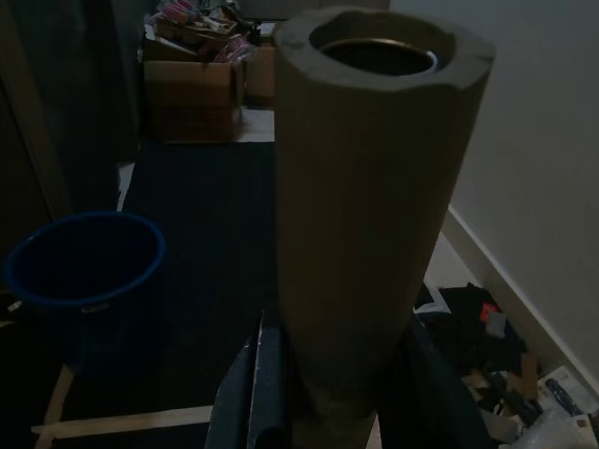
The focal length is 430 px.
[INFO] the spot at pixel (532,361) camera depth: 956 mm
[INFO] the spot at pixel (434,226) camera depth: 64 mm
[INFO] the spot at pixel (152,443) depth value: 784 mm
